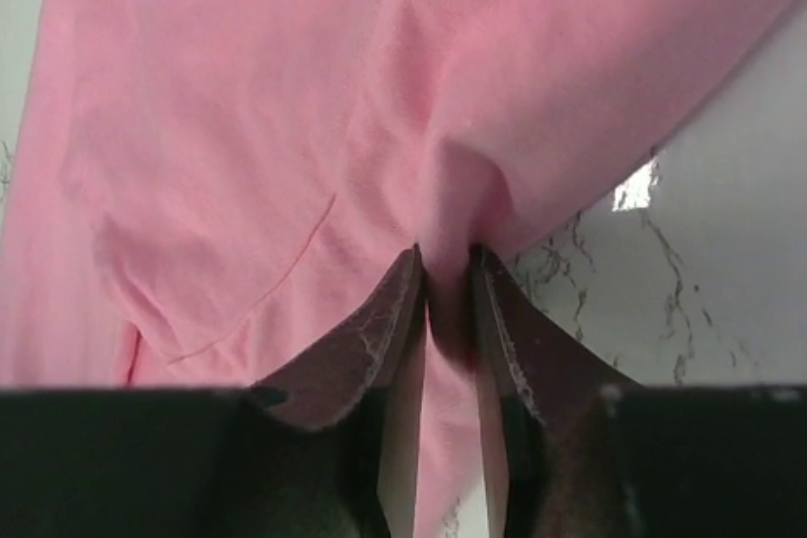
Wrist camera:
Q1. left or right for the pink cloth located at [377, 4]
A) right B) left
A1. B

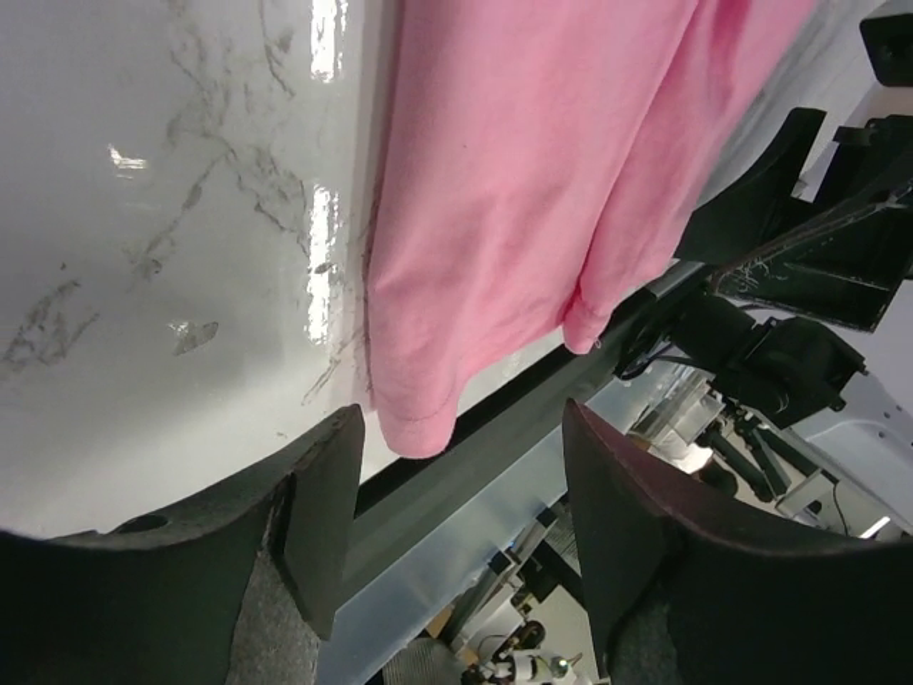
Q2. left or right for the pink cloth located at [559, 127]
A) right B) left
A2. A

